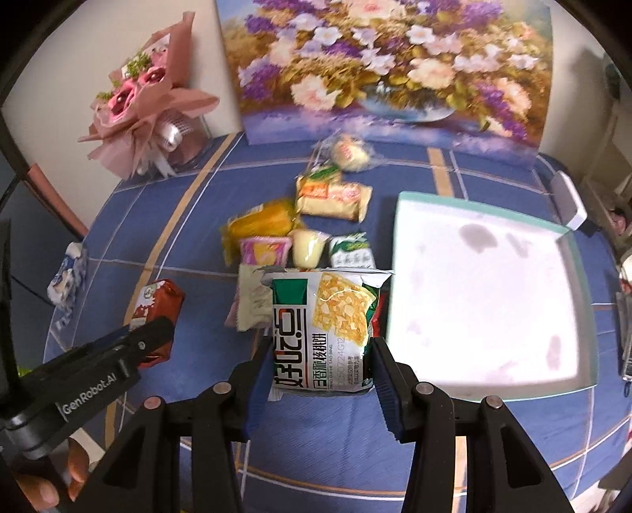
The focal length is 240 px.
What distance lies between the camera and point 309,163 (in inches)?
14.84

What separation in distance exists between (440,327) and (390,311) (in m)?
0.061

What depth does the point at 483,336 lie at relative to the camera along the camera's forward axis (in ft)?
0.684

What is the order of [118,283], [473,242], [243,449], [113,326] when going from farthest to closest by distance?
[118,283], [113,326], [473,242], [243,449]

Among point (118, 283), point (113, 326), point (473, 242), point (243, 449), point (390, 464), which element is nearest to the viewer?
point (390, 464)

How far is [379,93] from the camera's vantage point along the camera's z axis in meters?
0.313

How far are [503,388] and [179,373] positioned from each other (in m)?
0.362

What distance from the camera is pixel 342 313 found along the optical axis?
107 mm

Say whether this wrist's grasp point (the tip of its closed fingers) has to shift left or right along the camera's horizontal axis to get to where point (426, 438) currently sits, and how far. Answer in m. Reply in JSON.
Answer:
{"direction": "right", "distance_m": 0.029}

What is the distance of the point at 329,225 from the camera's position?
0.306 meters

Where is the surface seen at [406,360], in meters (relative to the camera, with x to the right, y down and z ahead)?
(0.083, 0.079, 0.213)

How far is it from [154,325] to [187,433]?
0.098 meters

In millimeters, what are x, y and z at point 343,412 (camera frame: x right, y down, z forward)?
(22, 126, 202)

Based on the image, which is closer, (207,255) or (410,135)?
(207,255)

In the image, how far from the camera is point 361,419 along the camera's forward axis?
0.196 m

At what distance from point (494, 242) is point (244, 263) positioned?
310 mm

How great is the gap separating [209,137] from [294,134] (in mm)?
235

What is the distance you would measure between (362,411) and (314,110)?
1.507 ft

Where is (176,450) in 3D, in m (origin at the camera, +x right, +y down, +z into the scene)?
(-0.049, 0.059, 0.057)

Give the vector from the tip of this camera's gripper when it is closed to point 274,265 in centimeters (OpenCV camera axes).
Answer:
(-4.9, -5.0, 12.2)

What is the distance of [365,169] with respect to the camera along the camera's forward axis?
34.2 centimetres

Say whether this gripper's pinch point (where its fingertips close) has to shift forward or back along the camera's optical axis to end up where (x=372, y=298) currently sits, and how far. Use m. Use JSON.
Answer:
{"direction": "back", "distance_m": 0.019}

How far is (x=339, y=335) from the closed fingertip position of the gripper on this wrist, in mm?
27

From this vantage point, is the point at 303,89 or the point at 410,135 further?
the point at 410,135

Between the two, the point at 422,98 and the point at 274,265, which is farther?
the point at 422,98

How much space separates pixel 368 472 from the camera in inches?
6.62

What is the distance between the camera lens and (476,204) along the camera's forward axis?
0.256 metres
